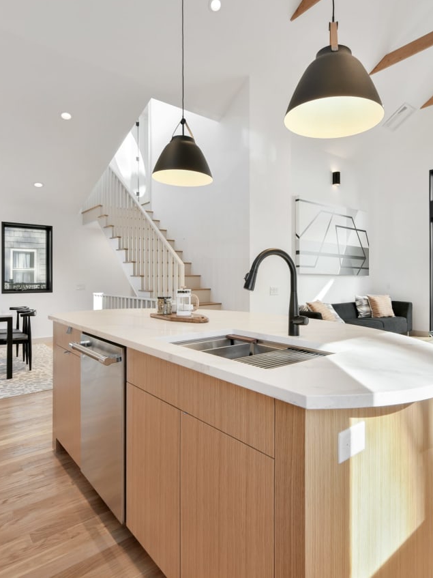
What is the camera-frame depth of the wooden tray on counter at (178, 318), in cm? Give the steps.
Edge pixels: (149, 315), (208, 319)
Real span across the view ≈ 34.4 cm
Apparent span = sqrt((208 - 149)^2 + (319 - 315)^2) = 59 px
Focal length ≈ 370 px
Depth = focal length * real span / apparent span = 370 * 34.4 / 59 = 215.7 cm
